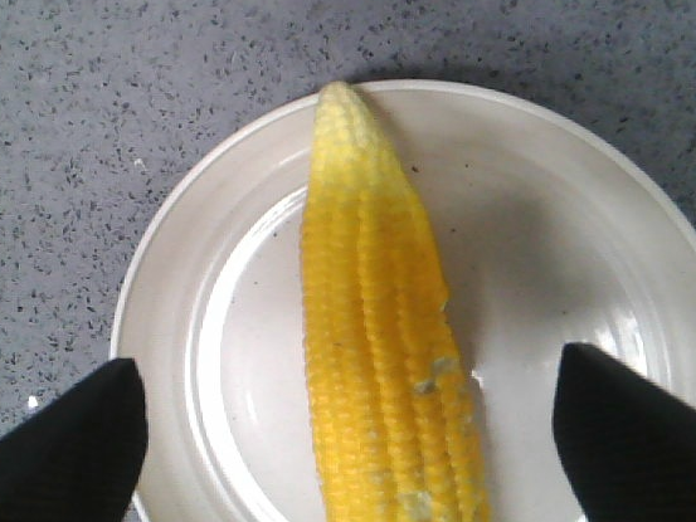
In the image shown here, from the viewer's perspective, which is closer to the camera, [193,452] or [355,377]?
[355,377]

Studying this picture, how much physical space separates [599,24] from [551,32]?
0.047ft

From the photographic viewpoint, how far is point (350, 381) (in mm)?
173

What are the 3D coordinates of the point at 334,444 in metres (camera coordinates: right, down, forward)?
(-0.004, 0.051, 0.176)

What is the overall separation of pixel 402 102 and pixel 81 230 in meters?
0.140

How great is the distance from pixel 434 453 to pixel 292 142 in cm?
10.4

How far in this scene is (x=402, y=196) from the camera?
177 mm

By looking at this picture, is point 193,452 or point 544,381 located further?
point 193,452

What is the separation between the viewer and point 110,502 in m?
0.104

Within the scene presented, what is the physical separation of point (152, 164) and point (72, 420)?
0.159 m

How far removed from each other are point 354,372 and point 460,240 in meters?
0.061

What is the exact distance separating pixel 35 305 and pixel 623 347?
0.721 feet

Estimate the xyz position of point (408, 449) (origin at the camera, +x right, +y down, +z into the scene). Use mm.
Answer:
(16, 51, 171)

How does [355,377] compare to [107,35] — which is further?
[107,35]

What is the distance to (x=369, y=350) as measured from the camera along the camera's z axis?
17.1 cm

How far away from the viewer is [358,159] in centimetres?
17.6

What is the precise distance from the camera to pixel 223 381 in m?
0.229

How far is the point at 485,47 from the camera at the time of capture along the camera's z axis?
203 millimetres

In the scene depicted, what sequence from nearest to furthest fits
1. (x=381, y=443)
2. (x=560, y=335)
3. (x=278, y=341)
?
(x=381, y=443) → (x=560, y=335) → (x=278, y=341)

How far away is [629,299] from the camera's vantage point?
19.0 cm

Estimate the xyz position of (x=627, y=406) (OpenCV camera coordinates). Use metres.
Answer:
(0.042, 0.022, 0.095)

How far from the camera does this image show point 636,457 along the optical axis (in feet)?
0.308

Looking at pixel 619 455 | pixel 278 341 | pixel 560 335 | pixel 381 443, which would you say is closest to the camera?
pixel 619 455
